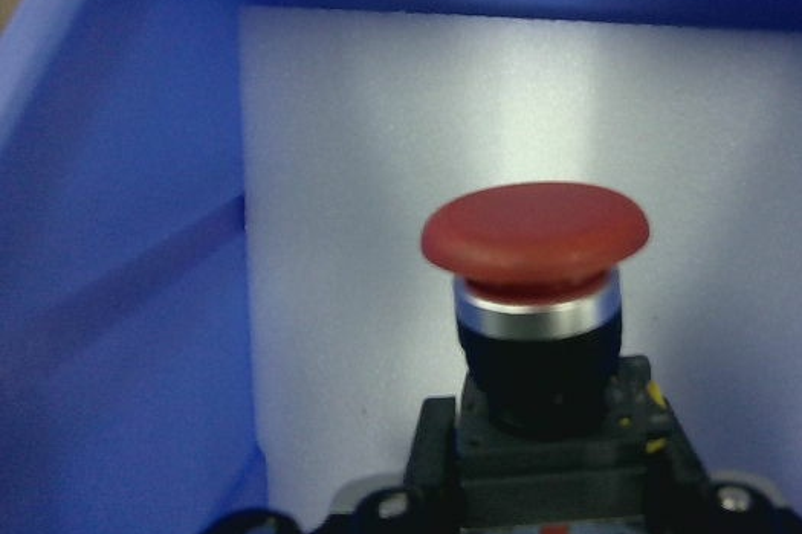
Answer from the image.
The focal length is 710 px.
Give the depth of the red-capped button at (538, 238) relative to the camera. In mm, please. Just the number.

136

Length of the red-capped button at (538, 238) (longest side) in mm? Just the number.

46

